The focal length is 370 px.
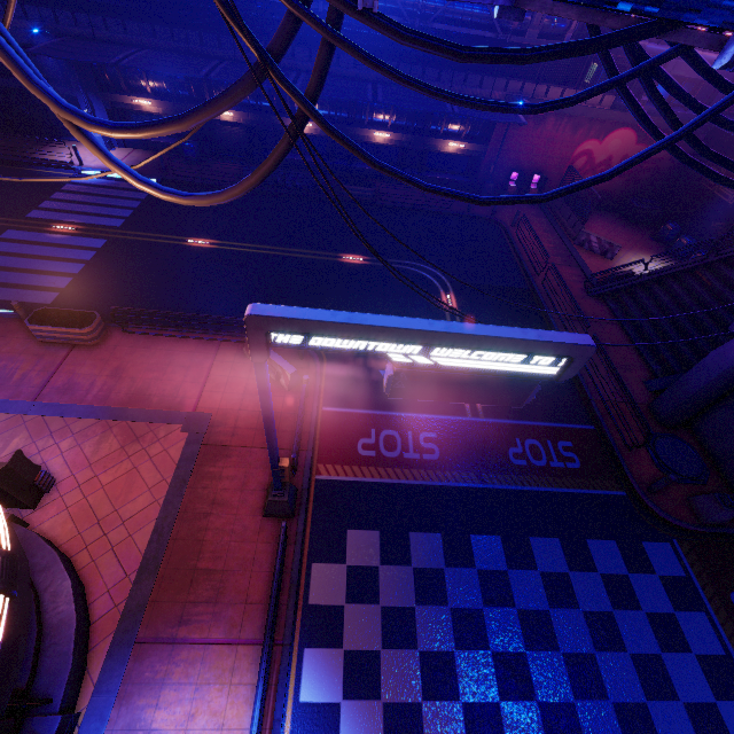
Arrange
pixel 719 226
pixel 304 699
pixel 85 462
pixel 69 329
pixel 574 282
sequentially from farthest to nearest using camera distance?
1. pixel 719 226
2. pixel 574 282
3. pixel 69 329
4. pixel 85 462
5. pixel 304 699

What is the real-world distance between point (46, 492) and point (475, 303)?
17740 millimetres

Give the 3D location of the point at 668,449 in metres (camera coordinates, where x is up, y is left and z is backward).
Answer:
(-3.01, -11.04, -13.45)

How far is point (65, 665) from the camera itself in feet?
24.1

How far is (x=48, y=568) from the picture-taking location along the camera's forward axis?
8344mm

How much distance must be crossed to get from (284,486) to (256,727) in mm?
4696

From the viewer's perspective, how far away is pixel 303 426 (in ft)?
40.7

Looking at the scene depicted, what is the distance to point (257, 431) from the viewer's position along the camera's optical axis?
12.0 metres

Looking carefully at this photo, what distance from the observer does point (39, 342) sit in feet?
43.9

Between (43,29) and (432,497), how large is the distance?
29.6 meters

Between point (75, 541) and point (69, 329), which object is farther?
point (69, 329)

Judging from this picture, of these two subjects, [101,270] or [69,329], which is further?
[101,270]

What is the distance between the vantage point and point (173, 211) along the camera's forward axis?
2069cm

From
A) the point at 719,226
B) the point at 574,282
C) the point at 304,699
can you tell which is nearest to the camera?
the point at 304,699

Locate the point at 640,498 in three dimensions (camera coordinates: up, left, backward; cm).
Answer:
(-436, -909, -1220)

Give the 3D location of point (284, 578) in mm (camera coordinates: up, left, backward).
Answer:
(-5419, 2100, -9398)

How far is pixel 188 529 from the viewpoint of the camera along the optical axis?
9883 millimetres

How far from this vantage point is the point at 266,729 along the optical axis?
7578 mm

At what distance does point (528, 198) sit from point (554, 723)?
11094mm

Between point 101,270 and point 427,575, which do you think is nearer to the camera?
point 427,575

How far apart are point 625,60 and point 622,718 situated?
3062 cm

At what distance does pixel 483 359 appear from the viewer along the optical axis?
19.3 feet

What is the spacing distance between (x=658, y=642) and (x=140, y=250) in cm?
2425
